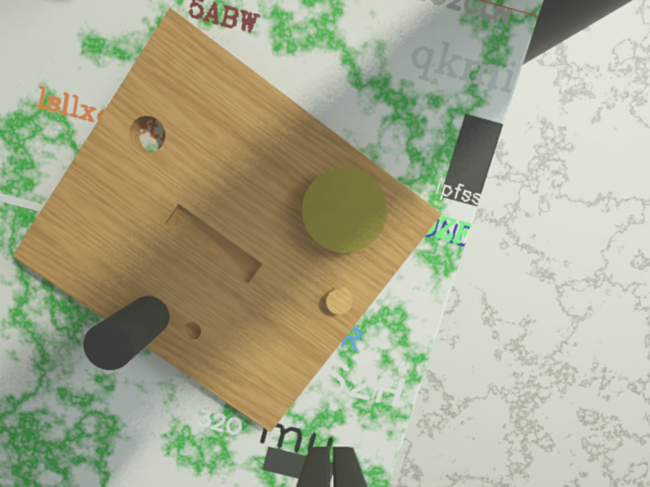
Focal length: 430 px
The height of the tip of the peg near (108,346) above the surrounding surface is 5.2 cm.
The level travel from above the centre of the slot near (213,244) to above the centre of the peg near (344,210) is 8.5 cm.
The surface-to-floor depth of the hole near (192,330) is 0.4 cm.
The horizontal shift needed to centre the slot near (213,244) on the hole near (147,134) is 7.8 cm.
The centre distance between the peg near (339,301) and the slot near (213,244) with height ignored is 8.7 cm.
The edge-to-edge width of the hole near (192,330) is 1.2 cm.
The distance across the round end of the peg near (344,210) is 5.2 cm.
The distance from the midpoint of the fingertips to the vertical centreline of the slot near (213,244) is 8.1 cm.
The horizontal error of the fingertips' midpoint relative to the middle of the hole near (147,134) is 15.0 cm.
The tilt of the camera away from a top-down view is 9°.
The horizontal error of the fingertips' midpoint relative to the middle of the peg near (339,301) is 0.7 cm.
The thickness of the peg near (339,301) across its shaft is 1.6 cm.
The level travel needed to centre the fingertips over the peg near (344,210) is 5.3 cm.
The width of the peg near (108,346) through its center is 2.7 cm.
